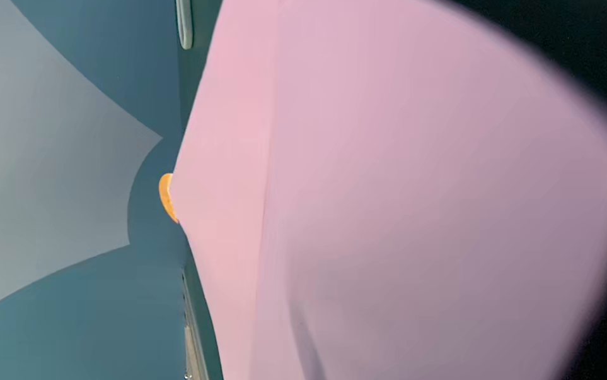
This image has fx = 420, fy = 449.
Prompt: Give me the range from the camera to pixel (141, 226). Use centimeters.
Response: 45.6 cm

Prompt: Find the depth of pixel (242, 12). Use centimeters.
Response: 12.9 cm

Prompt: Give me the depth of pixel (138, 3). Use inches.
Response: 13.8 in

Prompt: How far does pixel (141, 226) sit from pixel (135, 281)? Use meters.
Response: 0.075 m

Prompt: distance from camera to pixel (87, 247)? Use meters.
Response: 0.445 m

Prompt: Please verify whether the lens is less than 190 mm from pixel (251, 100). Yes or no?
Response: Yes

